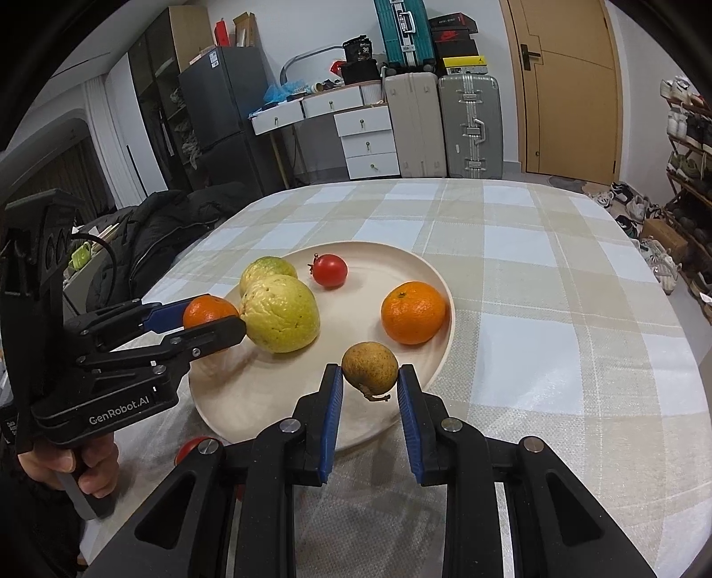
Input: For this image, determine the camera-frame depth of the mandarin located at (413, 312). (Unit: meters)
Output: It's about 0.17 meters away.
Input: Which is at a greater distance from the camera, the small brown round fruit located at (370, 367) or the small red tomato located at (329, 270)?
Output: The small red tomato is more distant.
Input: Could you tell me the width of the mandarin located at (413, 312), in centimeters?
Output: 5 centimeters, roughly.
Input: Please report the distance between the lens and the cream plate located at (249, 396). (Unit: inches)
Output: 7 inches or so.
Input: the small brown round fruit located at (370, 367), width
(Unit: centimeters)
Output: 3 centimeters, roughly.
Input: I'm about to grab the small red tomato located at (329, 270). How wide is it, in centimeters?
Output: Around 3 centimeters, I'd say.
